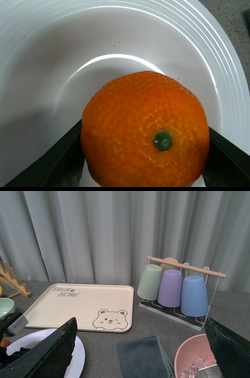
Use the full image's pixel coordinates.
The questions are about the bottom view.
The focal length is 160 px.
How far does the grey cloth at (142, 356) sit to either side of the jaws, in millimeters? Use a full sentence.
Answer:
The left-right offset of the grey cloth at (142, 356) with respect to the end effector is 37 mm to the right.
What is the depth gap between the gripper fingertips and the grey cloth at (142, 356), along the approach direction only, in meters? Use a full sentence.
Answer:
The remaining forward travel before the fingers are even with the grey cloth at (142, 356) is 0.180 m.
